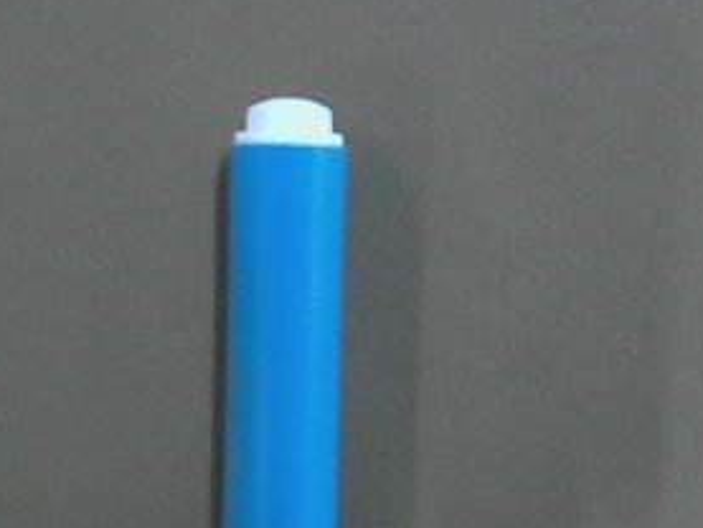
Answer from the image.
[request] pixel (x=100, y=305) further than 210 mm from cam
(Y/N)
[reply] N
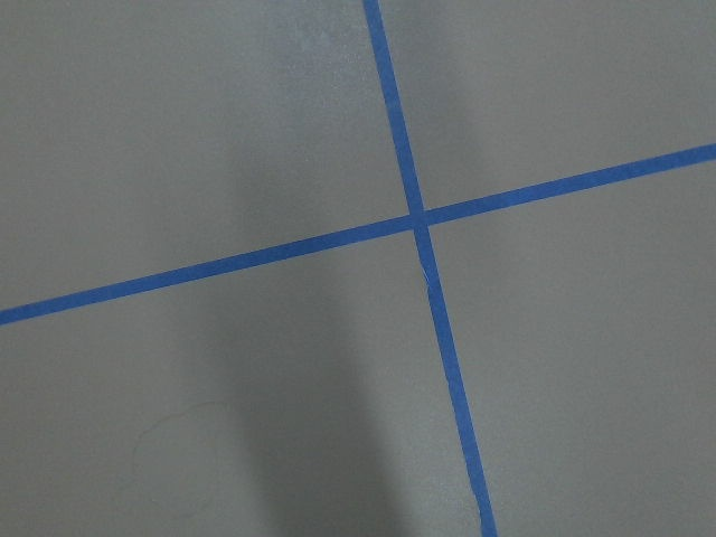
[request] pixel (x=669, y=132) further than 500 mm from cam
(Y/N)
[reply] N
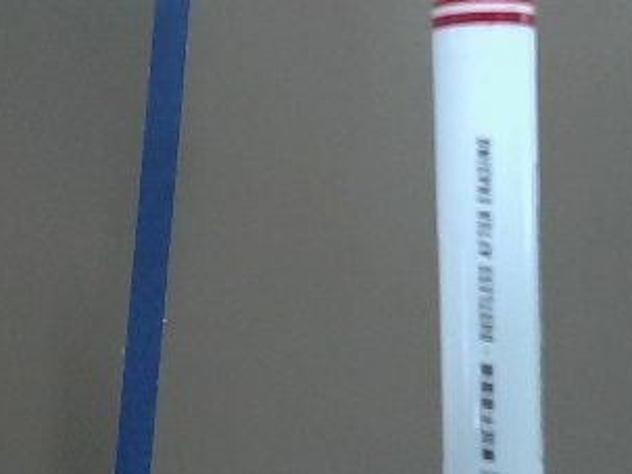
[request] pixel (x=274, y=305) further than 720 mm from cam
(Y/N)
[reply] N
